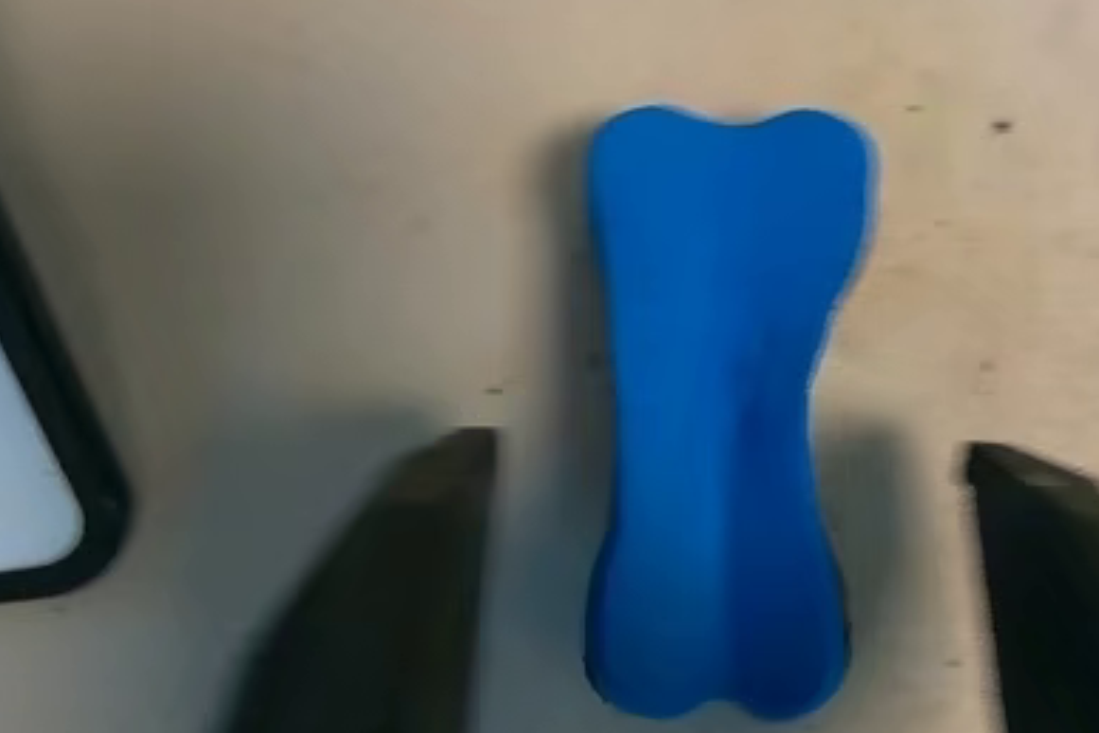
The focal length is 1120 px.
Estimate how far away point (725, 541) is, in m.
0.129
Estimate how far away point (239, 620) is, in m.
0.136
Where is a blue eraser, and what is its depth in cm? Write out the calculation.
Position in the image: (719, 410)
Edges: (713, 702), (732, 123)
Apparent span = √((732 - 713)² + (702 - 123)²) = 579 px
Real span ≈ 6.7 cm
Distance from the camera = focal length · real span / apparent span = 1120 · 6.7 / 579 = 13.0 cm
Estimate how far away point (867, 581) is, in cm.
13.8
